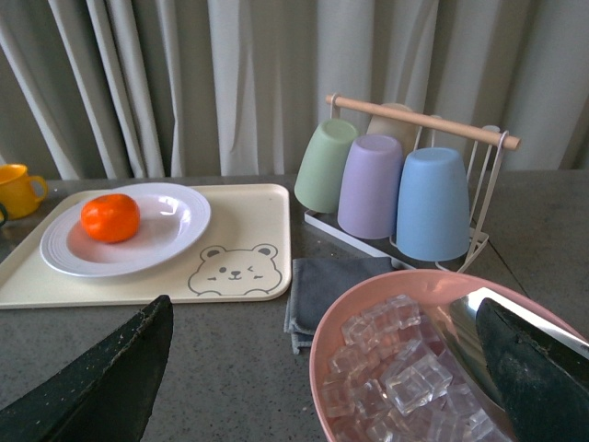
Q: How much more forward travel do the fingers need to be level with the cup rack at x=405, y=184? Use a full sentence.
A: Moving straight along its axis, the tool tip reaches the level of the cup rack at x=405, y=184 after 10.9 in.
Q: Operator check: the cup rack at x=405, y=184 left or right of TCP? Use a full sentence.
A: To center on the cup rack at x=405, y=184, the arm must translate right.
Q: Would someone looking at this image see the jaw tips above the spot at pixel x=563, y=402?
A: Yes.
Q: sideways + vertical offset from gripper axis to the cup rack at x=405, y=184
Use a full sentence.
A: The alignment correction needed for the cup rack at x=405, y=184 in gripper coordinates is 4.2 in to the right and 3.3 in down.
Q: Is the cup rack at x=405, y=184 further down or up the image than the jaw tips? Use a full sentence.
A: The cup rack at x=405, y=184 is further up in the image.
